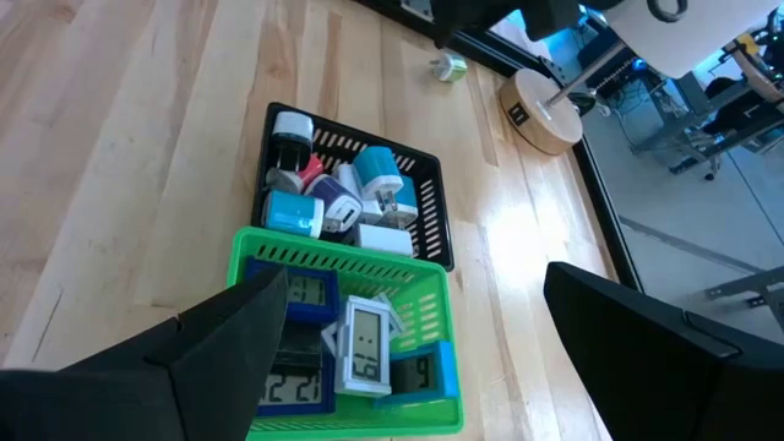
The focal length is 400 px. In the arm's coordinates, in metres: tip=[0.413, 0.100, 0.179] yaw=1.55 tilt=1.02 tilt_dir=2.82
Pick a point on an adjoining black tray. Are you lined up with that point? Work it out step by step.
Adjoining black tray: pixel (341, 141)
Going straight down, the gripper lands at: (278, 393)
Gap right in the image ≈ 0.016 m
Gap up in the image ≈ 0.193 m
Image right, in the arm's axes = (cos(yaw), sin(yaw)) = (cos(1.55), sin(1.55)) = (0.021, 1.000)
Image up, in the arm's axes = (-sin(yaw), cos(yaw)) = (-1.000, 0.021)
Move = gap right × image right + gap up × image up = 0.016 × (0.021, 1.000) + 0.193 × (-1.000, 0.021) = (-0.193, 0.020) m
Target = tip + move = (0.413, 0.100) + (-0.193, 0.020) = (0.220, 0.120) m
Length of the move = √((-0.193)² + 0.020²) = 0.194 m
Lined up (within 0.02 m)? 0.194 ≥ 0.02, so no
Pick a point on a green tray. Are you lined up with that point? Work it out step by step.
Green tray: pixel (374, 273)
Going straight down, the gripper lands at: (278, 393)
Gap right in the image ≈ 0.051 m
Gap up in the image ≈ 0.082 m
Image right, in the arm's axes = (cos(yaw), sin(yaw)) = (cos(1.55), sin(1.55)) = (0.021, 1.000)
Image up, in the arm's axes = (-sin(yaw), cos(yaw)) = (-1.000, 0.021)
Move = gap right × image right + gap up × image up = 0.051 × (0.021, 1.000) + 0.082 × (-1.000, 0.021) = (-0.081, 0.053) m
Target = tip + move = (0.413, 0.100) + (-0.081, 0.053) = (0.332, 0.153) m
Length of the move = √((-0.081)² + 0.053²) = 0.097 m
Lined up (within 0.02 m)? 0.097 ≥ 0.02, so no
